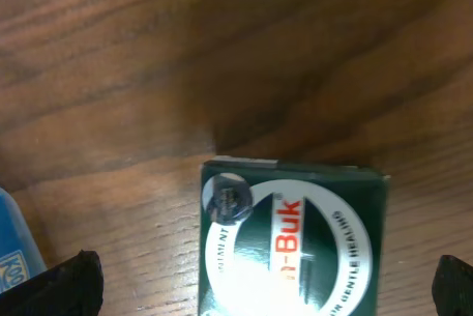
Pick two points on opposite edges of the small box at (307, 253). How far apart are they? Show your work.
Real size ≈ 5.9 cm
Endpoints: (200, 245), (378, 259)
Apparent size = √((378 − 200)² + (259 − 245)²) = 179 px
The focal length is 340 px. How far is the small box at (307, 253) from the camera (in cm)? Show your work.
Distance from the camera = focal length × real size / apparent size = 340 × 5.9 / 179 = 11.2 cm
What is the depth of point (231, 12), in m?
0.128
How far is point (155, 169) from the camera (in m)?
0.140
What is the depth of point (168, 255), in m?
0.146
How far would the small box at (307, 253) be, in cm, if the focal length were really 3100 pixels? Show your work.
Distance from the camera = focal length × real size / apparent size = 3100 × 5.9 / 179 = 102.2 cm
